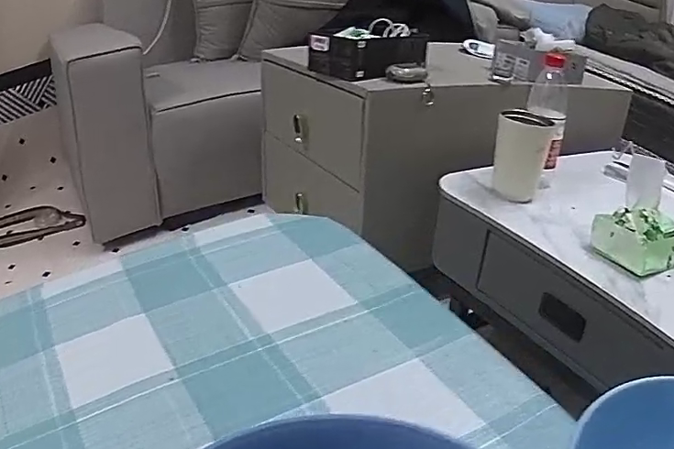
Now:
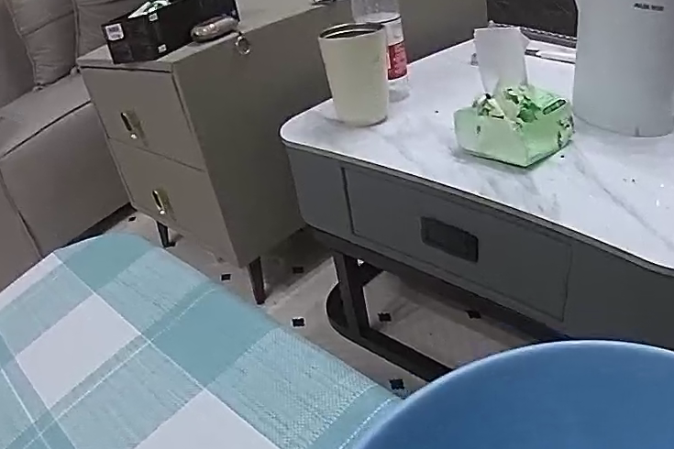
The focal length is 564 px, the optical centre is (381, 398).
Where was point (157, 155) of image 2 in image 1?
[314, 163]
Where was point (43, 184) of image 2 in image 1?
[186, 150]
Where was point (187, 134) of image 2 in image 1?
[357, 155]
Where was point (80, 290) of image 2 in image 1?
[295, 253]
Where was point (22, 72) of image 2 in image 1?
[185, 40]
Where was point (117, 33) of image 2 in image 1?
[322, 45]
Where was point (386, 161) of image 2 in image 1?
[530, 237]
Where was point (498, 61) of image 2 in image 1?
[640, 184]
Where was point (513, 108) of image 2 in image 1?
[642, 225]
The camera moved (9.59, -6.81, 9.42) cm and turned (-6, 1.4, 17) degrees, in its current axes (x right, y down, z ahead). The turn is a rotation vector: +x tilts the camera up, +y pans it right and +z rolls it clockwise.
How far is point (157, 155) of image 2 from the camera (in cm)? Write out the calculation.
Match in image 1: (314, 163)
Lens distortion: too large to triangulate
Depth by eye: about 84.7 cm
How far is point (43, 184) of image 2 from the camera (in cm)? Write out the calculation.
Match in image 1: (186, 150)
Lens distortion: too large to triangulate
Depth by eye: about 106.1 cm
